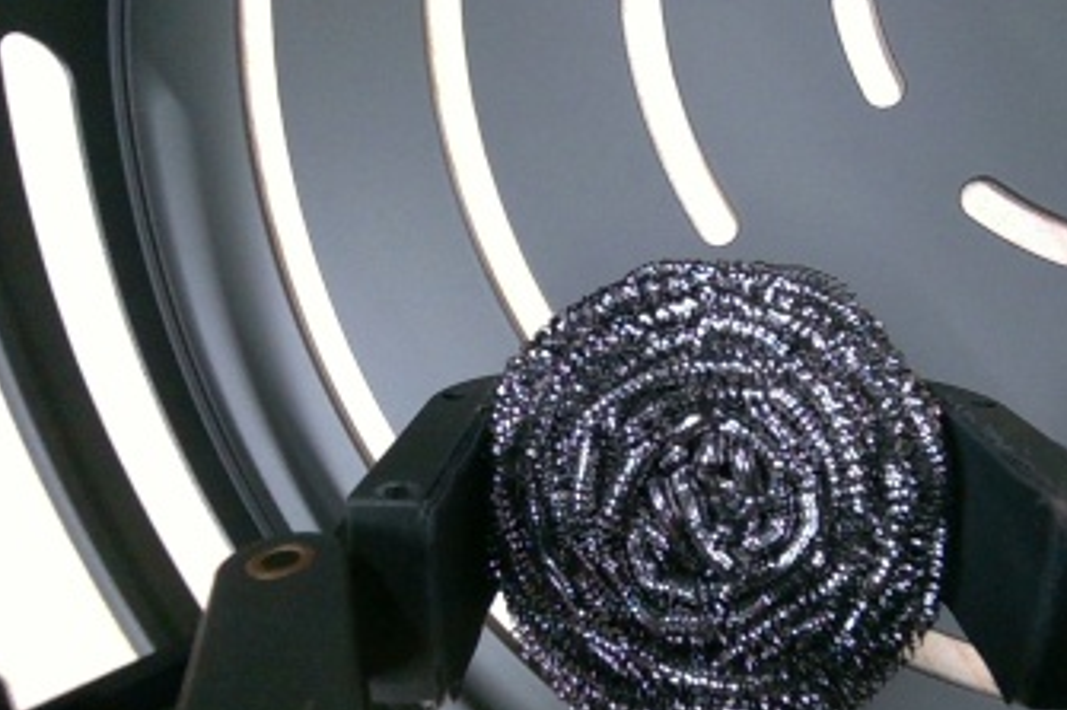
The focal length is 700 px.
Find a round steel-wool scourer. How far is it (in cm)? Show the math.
Pixel: (721, 444)
Edges: (495, 506), (941, 506)
Size in pixels = 941 - 495 = 446 px
Real size ≈ 5.1 cm
Distance = focal length × real size / size in pixels = 700 × 5.1 / 446 = 8.0 cm
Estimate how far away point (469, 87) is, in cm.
13.9
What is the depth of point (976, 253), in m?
0.131
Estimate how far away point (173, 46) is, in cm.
14.3
